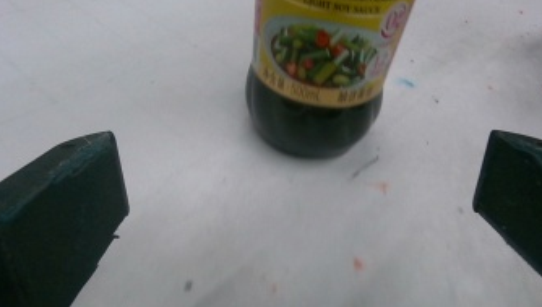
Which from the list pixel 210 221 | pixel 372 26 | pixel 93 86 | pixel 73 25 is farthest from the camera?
pixel 73 25

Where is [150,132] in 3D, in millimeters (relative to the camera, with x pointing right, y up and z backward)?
(-59, 10, -174)

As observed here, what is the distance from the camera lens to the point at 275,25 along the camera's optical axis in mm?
130

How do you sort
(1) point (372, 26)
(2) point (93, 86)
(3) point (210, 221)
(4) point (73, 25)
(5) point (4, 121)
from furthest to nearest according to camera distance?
(4) point (73, 25) > (2) point (93, 86) > (5) point (4, 121) > (3) point (210, 221) > (1) point (372, 26)

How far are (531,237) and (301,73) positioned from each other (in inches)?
3.61

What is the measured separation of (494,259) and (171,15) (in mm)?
248

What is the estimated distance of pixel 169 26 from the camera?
0.247 meters

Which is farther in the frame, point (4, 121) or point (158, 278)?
point (4, 121)

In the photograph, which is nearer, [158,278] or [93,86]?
[158,278]

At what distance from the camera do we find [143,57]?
218 mm

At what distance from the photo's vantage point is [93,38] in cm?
22.8

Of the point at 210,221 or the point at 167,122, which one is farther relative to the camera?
the point at 167,122

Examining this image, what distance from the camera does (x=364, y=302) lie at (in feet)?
0.403

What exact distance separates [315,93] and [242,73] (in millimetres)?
87

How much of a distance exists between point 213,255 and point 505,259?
0.391 feet

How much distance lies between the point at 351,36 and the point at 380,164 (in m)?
0.073

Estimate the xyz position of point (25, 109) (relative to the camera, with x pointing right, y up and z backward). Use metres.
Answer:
(-0.121, 0.022, -0.177)

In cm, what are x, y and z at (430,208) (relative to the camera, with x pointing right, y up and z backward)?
(7.2, -2.5, -15.6)

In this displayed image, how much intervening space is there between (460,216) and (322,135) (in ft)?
0.237

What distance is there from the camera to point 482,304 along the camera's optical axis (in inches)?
4.96

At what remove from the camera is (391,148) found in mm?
181

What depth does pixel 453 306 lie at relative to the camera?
12.5cm

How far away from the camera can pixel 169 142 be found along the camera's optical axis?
170 millimetres
